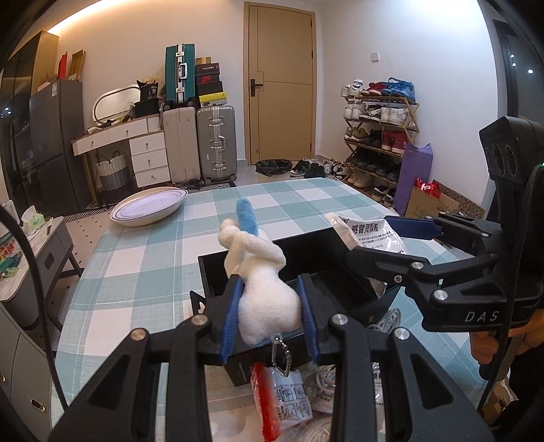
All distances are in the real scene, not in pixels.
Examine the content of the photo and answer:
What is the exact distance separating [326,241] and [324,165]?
1.99 meters

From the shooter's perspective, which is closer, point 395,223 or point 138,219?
point 395,223

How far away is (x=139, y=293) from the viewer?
245mm

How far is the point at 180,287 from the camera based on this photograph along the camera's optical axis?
0.867 ft

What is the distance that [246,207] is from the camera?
146 mm

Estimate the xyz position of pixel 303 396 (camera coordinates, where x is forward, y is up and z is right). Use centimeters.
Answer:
(12.6, -13.8, 2.6)

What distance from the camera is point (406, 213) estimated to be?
1.22m

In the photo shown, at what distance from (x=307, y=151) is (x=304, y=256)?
2642 mm

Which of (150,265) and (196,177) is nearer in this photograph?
(150,265)

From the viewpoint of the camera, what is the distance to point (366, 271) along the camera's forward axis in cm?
12.4

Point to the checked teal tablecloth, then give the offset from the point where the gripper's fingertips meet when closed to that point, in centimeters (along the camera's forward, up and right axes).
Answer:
(153, 258), offset (18.4, -2.1, -20.1)

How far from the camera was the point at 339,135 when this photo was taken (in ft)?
7.07

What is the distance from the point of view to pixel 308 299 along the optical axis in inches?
3.74

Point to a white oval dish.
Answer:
(150, 207)

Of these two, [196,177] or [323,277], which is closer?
[323,277]

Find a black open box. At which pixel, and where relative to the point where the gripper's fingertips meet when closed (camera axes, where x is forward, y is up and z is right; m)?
(308,255), offset (0.133, -0.003, 0.048)

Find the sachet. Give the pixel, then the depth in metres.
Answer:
[366, 235], 0.152 metres

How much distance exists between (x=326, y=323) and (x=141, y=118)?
6.624 ft

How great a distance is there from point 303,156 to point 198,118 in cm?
152.5

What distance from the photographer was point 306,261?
267mm

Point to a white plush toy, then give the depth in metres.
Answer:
(264, 289), 0.109 metres

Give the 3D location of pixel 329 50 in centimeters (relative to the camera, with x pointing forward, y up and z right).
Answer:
(177.8, 211.4, 71.0)
